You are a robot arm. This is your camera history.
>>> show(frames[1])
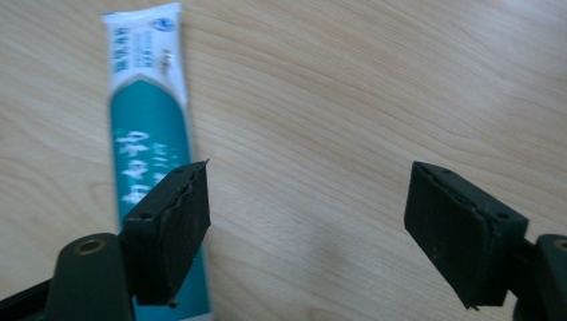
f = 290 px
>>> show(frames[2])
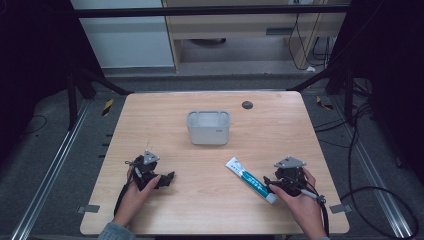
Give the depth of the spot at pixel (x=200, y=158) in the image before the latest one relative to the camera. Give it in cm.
15.1 centimetres, roughly.
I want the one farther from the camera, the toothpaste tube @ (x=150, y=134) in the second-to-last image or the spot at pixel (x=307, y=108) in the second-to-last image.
The spot at pixel (x=307, y=108) in the second-to-last image is the more distant one.
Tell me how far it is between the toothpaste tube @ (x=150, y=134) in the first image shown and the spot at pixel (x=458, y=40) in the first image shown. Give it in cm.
21.9 centimetres or so.
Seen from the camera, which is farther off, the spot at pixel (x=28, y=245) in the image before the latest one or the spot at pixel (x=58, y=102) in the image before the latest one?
The spot at pixel (x=58, y=102) in the image before the latest one, it's more distant.
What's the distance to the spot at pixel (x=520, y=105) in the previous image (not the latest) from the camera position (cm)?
I'd estimate 19.2 centimetres.
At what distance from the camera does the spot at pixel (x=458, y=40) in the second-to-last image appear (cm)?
Its depth is about 21.2 centimetres.
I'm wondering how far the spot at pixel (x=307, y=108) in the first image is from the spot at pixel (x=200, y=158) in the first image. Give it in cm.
roughly 6.8 centimetres
